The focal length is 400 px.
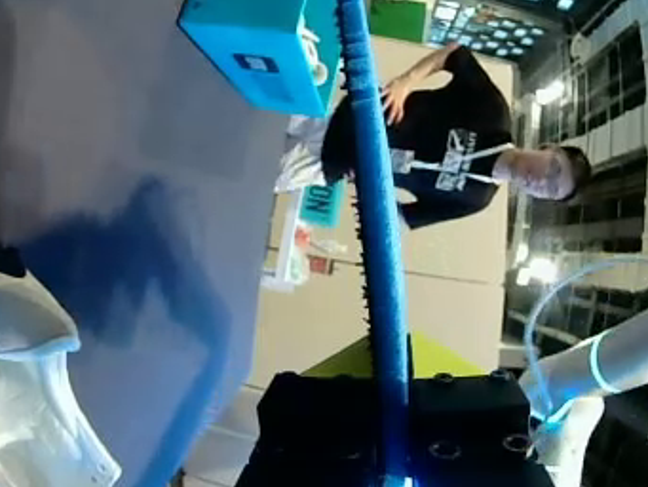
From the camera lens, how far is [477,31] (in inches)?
283.72

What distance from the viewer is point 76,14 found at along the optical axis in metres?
0.225

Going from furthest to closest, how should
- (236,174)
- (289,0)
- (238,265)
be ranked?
(238,265) → (236,174) → (289,0)

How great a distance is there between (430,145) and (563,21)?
7948 mm

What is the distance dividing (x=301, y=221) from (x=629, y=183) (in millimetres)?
5970

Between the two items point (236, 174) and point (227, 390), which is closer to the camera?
point (236, 174)

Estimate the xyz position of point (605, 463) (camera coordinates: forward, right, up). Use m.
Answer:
(4.604, 4.194, -3.825)

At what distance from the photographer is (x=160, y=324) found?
1.654 ft

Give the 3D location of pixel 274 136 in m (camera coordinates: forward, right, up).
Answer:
(0.916, -0.120, 0.247)

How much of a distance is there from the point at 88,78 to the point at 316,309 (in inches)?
79.24

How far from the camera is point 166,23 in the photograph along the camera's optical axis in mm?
352

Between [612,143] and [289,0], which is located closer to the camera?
[289,0]

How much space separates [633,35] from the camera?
4.805m

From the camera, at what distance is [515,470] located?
64 millimetres

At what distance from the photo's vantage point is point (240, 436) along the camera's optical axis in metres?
2.163

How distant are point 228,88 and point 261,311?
1790mm

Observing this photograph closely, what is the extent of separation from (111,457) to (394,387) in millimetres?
215

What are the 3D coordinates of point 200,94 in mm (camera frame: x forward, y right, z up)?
(485, -168, 187)

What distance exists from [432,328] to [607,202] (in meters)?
5.438

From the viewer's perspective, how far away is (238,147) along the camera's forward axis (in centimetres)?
68.9

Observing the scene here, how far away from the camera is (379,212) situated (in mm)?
85

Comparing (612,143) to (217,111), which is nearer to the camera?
(217,111)

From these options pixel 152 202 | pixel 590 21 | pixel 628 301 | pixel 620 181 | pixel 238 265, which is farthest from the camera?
pixel 590 21
